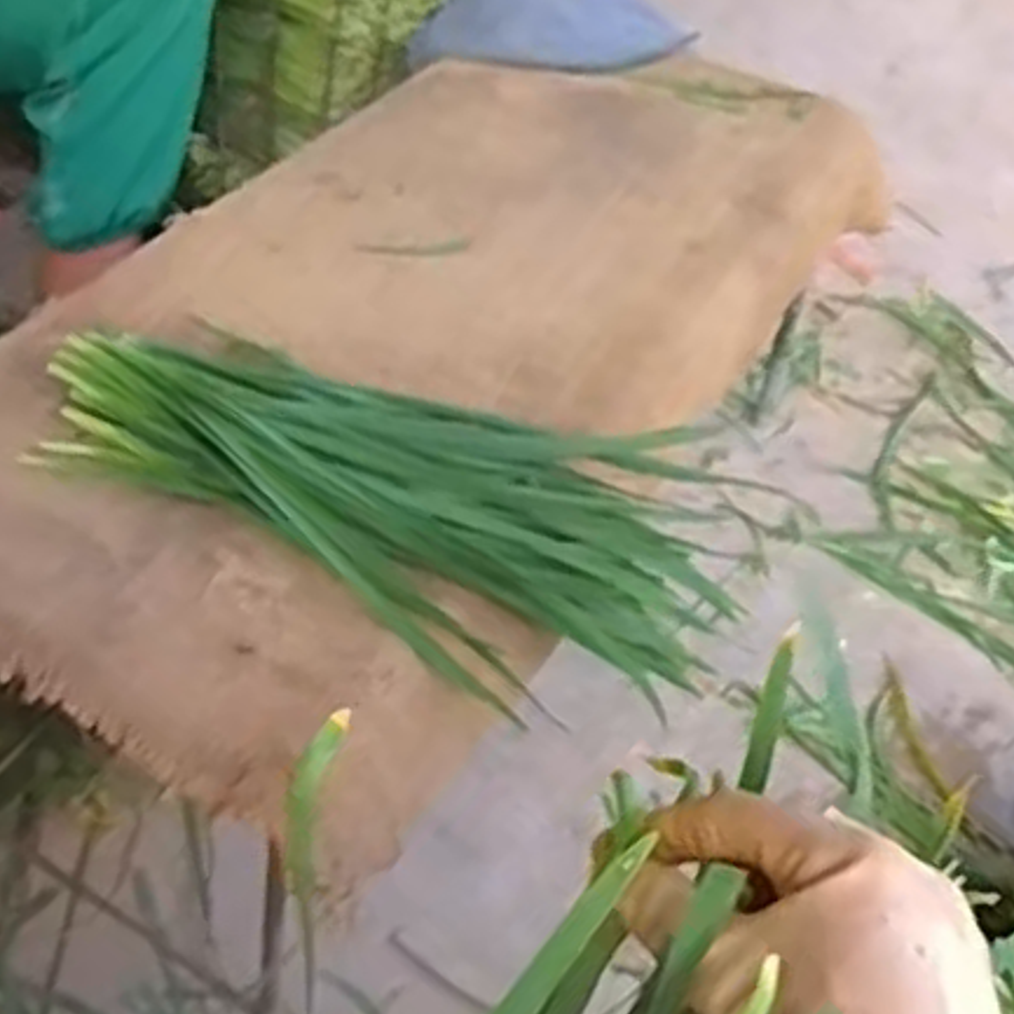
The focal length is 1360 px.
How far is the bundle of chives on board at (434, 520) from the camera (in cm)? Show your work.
Endpoints: (39, 464), (733, 601)
Actual span ≈ 41.3 cm
Apparent span = √((733 - 39)² + (601 - 464)²) = 707 px
Distance from the camera = focal length × actual span / apparent span = 1360 × 41.3 / 707 = 79.4 cm
